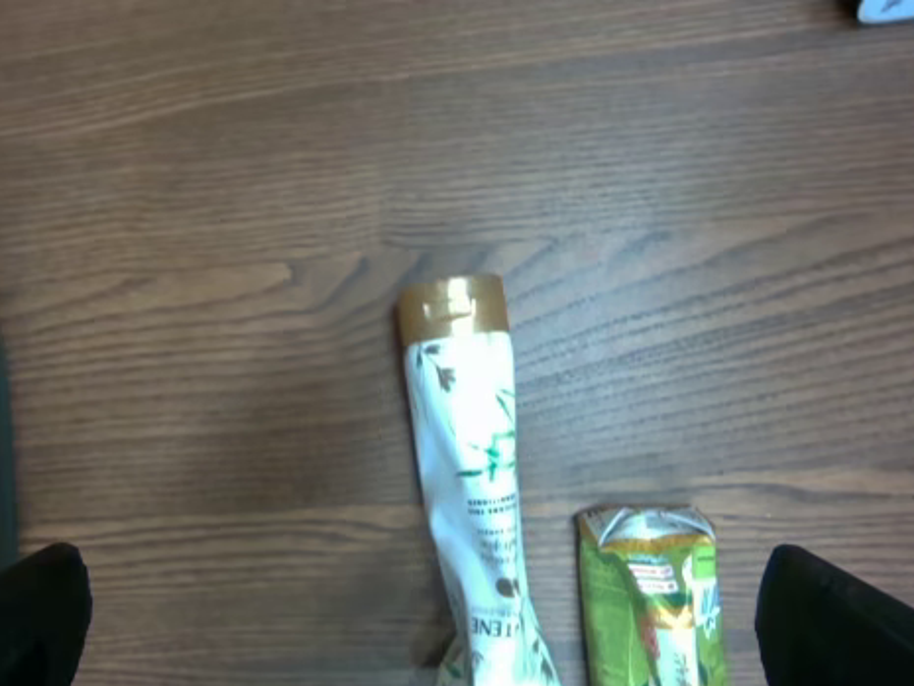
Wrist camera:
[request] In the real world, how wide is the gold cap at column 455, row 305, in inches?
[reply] about 0.9 in
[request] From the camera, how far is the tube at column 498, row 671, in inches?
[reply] about 9.8 in
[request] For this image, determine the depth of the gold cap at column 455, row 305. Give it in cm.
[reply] about 26.8 cm
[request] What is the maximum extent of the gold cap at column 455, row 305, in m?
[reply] about 0.045 m
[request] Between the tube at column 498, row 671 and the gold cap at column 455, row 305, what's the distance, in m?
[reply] about 0.146 m
